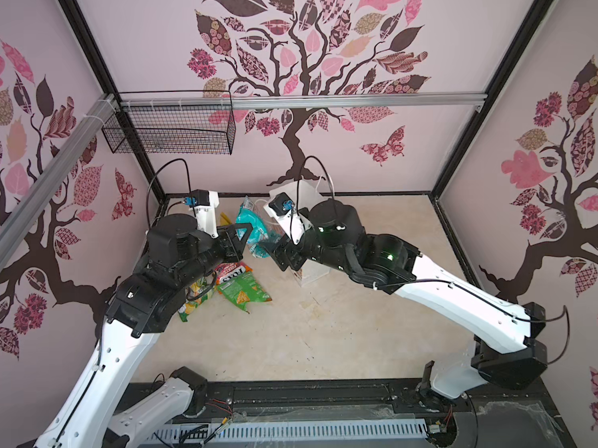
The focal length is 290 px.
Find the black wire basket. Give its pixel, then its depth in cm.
(195, 123), 109.2 cm
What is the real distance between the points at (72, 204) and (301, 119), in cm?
74.1
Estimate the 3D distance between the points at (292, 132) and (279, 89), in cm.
16.8
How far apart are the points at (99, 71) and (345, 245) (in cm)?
88.2
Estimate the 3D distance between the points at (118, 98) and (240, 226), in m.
0.668
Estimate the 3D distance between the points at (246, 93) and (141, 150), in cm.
45.3
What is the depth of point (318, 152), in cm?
114.8
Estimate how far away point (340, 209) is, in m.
0.437
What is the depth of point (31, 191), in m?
0.628
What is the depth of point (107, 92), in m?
0.880
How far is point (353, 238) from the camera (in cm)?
43.7
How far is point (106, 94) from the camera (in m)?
0.883
